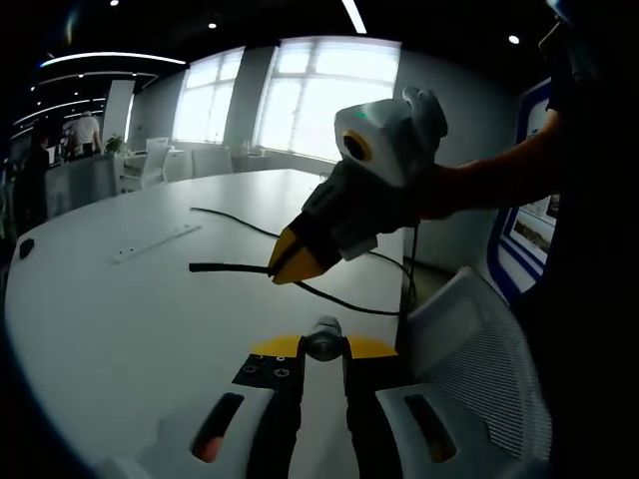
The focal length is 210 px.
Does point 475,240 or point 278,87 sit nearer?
point 475,240

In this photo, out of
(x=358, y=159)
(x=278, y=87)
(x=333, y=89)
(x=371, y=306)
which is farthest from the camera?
(x=278, y=87)

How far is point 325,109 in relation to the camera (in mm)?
2246

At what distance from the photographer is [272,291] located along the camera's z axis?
1.269 feet

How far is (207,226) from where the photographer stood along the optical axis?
0.57 meters

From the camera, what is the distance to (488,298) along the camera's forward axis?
23.2 centimetres

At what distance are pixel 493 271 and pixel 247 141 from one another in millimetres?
3561

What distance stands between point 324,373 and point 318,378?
0.045 feet

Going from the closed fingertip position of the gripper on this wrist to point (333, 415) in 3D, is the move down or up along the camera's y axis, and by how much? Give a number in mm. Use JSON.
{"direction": "down", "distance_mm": 153}

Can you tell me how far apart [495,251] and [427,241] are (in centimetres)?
83.3

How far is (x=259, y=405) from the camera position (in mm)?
48

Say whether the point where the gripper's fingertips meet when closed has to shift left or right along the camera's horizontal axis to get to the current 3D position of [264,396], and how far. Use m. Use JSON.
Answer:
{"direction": "left", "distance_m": 0.023}

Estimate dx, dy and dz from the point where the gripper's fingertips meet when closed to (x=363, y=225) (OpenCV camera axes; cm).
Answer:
(2.9, -7.2, 5.3)

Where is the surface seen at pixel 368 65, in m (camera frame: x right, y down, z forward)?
(0.544, -2.108, 1.821)

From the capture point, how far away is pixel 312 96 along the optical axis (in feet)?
7.38

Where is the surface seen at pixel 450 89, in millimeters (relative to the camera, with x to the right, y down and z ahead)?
(1360, -1629, 1496)

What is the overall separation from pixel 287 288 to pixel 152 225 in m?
0.48

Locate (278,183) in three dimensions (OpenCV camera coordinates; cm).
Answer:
(-30.0, -39.2, 134.6)

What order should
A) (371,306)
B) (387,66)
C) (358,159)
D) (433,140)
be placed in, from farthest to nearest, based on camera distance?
(387,66) → (371,306) → (358,159) → (433,140)

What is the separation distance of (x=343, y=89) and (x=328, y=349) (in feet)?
9.00

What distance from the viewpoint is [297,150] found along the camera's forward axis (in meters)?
2.59

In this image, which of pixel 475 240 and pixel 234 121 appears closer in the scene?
pixel 475 240

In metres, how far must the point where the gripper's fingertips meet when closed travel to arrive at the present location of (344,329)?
0.24

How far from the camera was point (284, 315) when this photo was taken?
13.31 inches

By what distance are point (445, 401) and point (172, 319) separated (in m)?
0.35

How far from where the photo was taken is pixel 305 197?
1.12 meters

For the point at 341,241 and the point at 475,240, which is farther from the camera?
the point at 475,240
